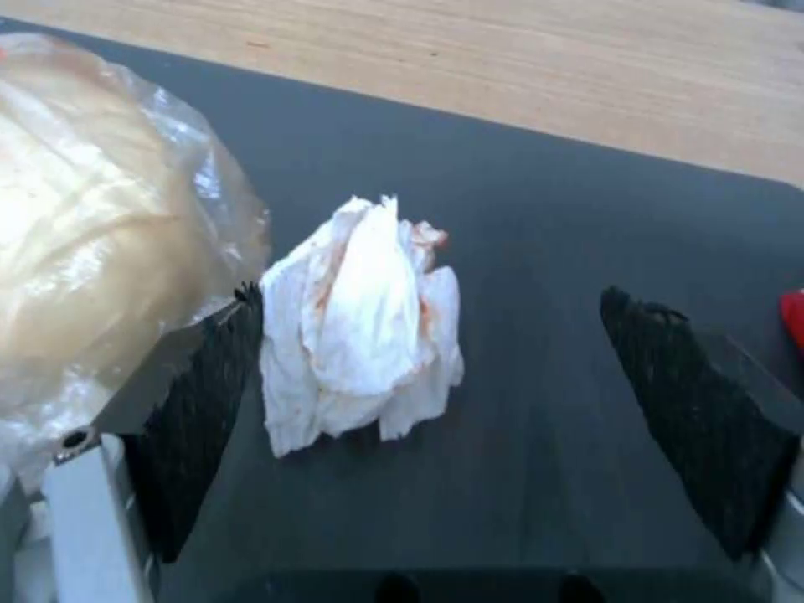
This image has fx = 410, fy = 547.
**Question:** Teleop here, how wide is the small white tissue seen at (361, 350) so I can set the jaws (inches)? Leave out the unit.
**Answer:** 2.1

